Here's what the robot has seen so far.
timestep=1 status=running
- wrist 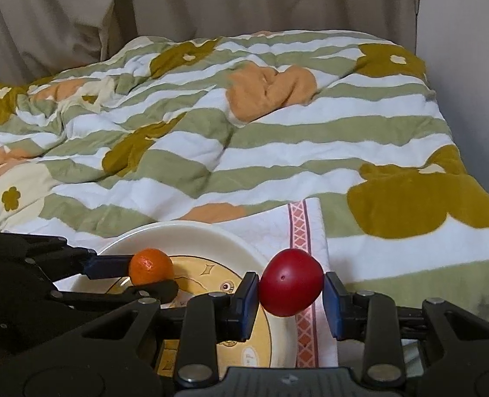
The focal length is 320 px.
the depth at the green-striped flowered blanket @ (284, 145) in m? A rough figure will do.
0.64 m

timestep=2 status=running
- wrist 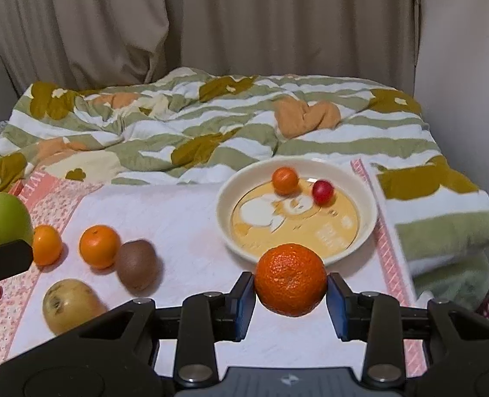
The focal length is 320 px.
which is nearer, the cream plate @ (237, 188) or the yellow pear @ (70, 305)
the yellow pear

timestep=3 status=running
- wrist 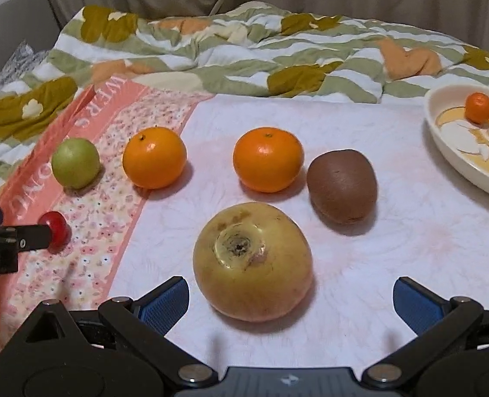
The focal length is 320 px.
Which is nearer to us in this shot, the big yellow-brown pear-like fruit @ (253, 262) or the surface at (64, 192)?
the big yellow-brown pear-like fruit @ (253, 262)

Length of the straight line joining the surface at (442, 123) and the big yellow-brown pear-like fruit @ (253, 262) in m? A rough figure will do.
0.28 m

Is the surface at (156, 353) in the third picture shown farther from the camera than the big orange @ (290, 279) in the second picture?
no

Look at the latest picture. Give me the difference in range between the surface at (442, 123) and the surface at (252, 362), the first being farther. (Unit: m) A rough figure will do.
0.12 m

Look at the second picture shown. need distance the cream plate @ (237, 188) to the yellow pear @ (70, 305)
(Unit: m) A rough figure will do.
0.26 m

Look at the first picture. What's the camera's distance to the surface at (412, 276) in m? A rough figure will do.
0.34 m

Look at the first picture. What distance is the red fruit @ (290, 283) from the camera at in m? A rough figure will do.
0.13 m

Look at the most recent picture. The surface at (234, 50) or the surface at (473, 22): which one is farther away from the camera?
the surface at (473, 22)

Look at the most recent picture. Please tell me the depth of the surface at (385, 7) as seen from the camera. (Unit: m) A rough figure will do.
1.13 m

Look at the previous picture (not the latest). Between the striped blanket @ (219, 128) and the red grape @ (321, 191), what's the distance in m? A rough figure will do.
0.64 m

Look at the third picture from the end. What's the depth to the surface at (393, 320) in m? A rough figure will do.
0.08 m

